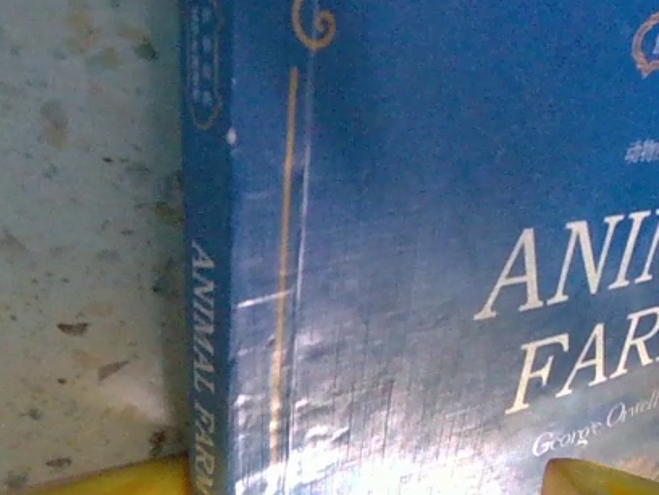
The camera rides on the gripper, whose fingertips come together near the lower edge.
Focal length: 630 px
### How long is a straight line from the fingertips to the cover @ (524, 164)? (in millimetres) Just the number.
52

